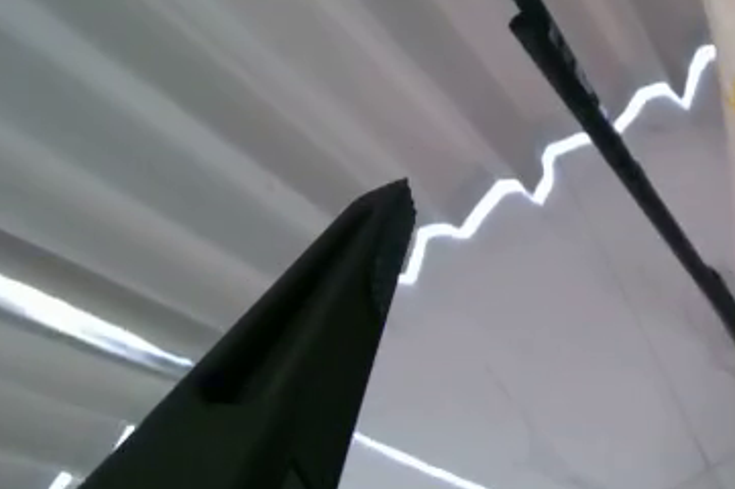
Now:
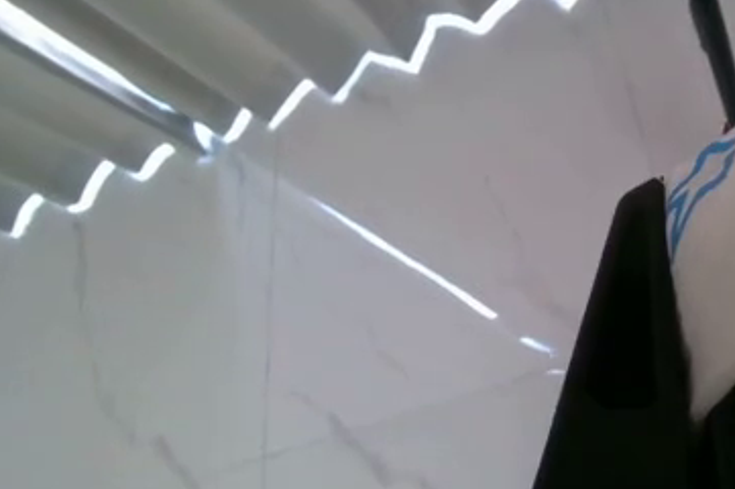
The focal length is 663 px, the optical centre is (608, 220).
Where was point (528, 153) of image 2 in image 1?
[526, 338]
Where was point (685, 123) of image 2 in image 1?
[664, 279]
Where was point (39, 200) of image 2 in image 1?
[65, 479]
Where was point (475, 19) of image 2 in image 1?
[459, 225]
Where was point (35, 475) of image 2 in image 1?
out of view
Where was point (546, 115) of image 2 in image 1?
[537, 298]
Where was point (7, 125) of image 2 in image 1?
[41, 409]
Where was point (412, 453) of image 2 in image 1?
out of view
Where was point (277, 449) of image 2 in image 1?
out of view
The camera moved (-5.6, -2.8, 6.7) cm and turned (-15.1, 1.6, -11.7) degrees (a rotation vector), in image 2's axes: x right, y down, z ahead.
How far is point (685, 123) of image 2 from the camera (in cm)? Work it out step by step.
Match in image 1: (664, 279)
Lens distortion: small
Corrected for the turn = (664, 279) rotated by (15.1, -1.6, 11.7) degrees = (651, 113)
Shift in x = 651 − 685 = -34 px
Pixels from centre = 651 − 608 = 43 px
Depth = (focal length × move right − pixels from centre × move ahead) ÷ shift = (663 × (-5.6) − 43 × 6.7) ÷ (-34) = (-3712.8 − 288.1) ÷ (-34) = -4000.9 ÷ (-34) = 117.7 cm
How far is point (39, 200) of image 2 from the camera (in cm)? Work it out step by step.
Match in image 1: (65, 479)
Lens distortion: too large to triangulate
Depth by eye ≈ 145.2 cm
